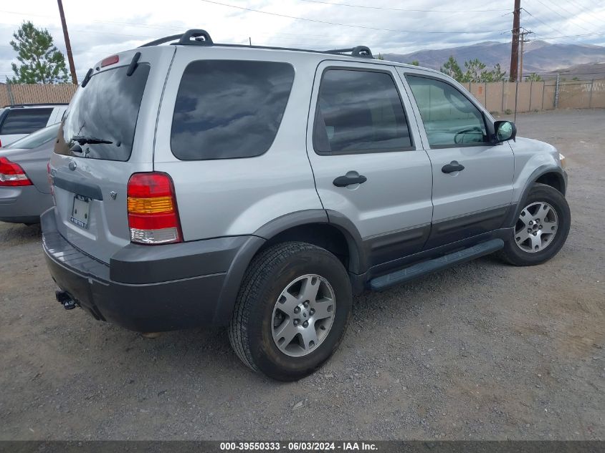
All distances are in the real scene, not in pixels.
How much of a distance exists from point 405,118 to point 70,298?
250 centimetres

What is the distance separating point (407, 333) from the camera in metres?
3.41

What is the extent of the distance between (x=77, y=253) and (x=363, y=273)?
5.79 ft

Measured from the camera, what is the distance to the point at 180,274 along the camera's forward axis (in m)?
2.35

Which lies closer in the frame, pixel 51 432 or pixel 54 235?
pixel 51 432

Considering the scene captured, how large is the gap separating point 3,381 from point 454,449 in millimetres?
2666

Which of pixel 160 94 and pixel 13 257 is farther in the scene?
pixel 13 257

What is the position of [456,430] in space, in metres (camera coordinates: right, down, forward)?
(0.79, 1.04, 2.42)

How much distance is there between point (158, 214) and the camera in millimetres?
2292

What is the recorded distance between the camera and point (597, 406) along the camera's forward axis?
254cm

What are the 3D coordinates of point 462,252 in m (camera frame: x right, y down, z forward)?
(1.31, 0.21, 3.87)

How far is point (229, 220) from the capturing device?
246 cm

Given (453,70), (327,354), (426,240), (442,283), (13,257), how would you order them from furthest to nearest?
1. (453,70)
2. (13,257)
3. (442,283)
4. (426,240)
5. (327,354)

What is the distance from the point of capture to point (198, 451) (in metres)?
2.33

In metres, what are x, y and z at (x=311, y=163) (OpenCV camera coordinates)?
(0.05, -0.37, 2.77)

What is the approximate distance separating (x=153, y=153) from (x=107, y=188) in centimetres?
35

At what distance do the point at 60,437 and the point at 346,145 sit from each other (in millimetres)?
2284

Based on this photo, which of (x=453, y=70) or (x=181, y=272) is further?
(x=453, y=70)

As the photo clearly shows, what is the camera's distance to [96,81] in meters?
2.92

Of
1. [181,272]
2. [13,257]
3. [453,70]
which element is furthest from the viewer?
[453,70]

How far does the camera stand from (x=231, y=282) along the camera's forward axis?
248cm

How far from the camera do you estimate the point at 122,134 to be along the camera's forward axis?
8.02 ft

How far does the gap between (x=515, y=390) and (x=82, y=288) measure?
8.14ft
